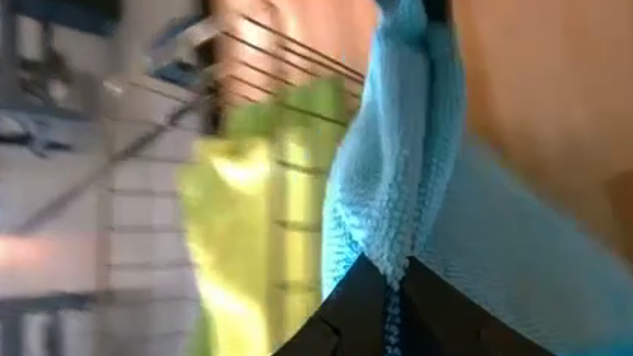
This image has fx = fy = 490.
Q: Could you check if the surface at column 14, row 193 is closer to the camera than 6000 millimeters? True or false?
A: true
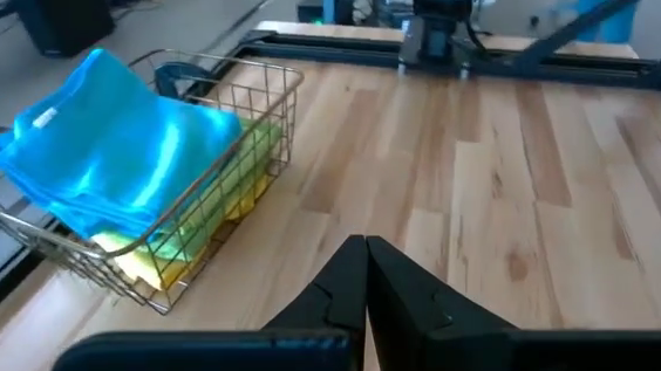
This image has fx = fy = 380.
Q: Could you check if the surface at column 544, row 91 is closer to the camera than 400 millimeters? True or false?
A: false
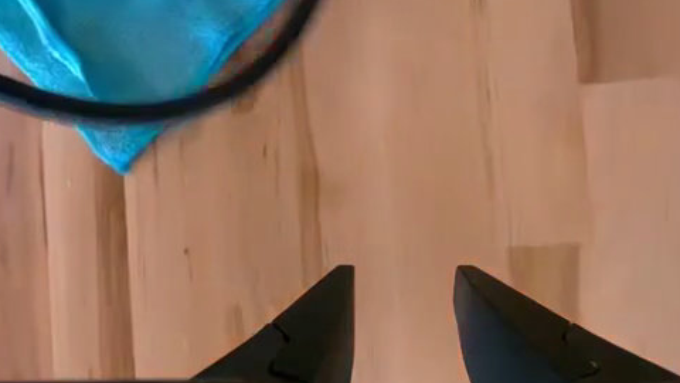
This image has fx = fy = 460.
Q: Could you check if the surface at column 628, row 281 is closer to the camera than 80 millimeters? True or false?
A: false
